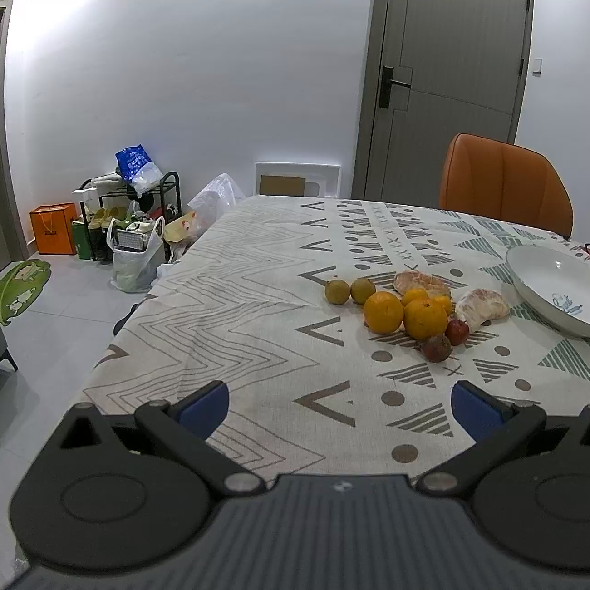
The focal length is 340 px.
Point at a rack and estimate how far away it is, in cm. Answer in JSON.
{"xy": [126, 191], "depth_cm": 155.3}
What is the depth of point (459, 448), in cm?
21.5
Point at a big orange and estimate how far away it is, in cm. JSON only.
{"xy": [381, 310], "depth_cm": 30.1}
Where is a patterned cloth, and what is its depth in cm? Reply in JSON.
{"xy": [328, 396], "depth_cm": 24.6}
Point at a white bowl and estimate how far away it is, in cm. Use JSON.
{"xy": [570, 293], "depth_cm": 41.4}
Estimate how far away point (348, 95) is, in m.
1.50
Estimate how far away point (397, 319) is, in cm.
30.3
